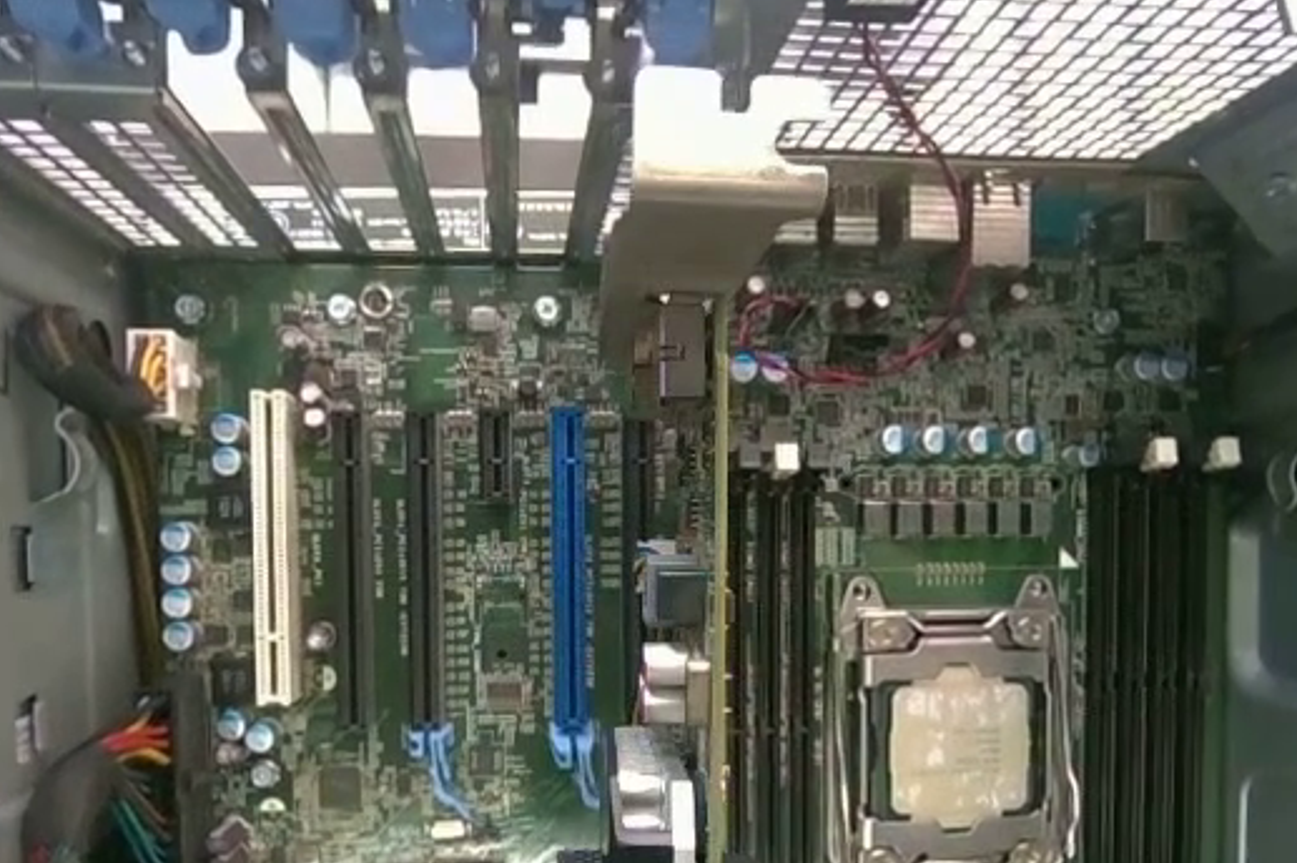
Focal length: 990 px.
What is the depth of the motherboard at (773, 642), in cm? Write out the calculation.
Physical span ≈ 30.9 cm
Endpoints: (166, 642), (1212, 642)
Apparent span = 1212 − 166 = 1046 px
Distance = focal length × physical span / apparent span = 990 × 30.9 / 1046 = 29.2 cm
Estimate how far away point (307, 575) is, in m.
0.278
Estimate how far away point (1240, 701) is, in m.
0.304
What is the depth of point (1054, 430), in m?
0.298
